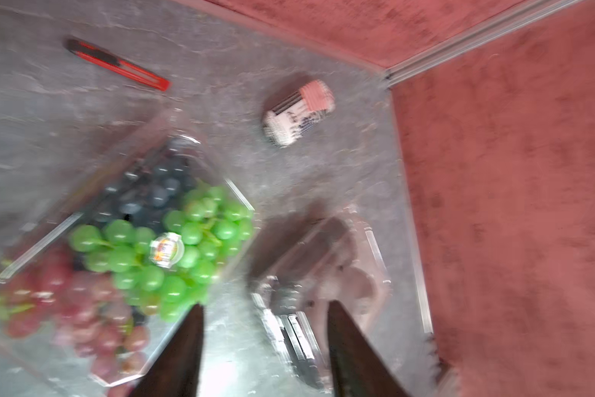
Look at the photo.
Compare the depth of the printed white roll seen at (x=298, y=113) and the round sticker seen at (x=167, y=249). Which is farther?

printed white roll

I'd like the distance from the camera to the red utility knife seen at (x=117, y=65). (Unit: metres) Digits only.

0.278

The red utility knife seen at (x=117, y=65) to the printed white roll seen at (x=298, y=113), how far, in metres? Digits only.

0.244

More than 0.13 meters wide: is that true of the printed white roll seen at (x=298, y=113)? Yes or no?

no

